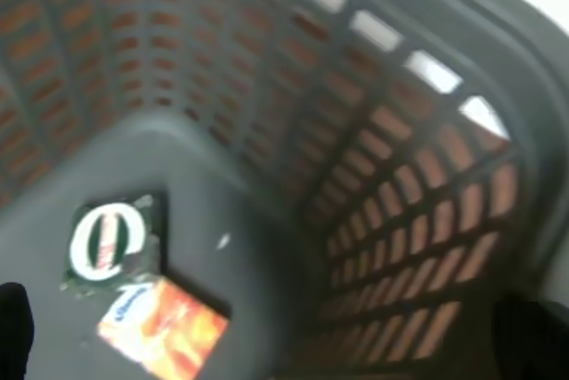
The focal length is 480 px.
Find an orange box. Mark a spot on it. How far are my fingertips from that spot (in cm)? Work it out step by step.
Where the fingertips would meet: pixel (252, 312), depth ≈ 9.5 cm
Orange box: pixel (160, 327), depth ≈ 32.3 cm
Forward = object depth − fingertip depth = 32.3 − 9.5 = 22.8 cm
Right of the fingertips ≈ -6.5 cm
Down from the fingertips ≈ 9.1 cm
Distance = √(forward² + right² + down²) = √(22.8² + (-6.5)² + 9.1²) = 25.4 cm
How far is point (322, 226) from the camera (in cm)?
38.2
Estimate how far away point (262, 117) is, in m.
0.354
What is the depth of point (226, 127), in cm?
39.3
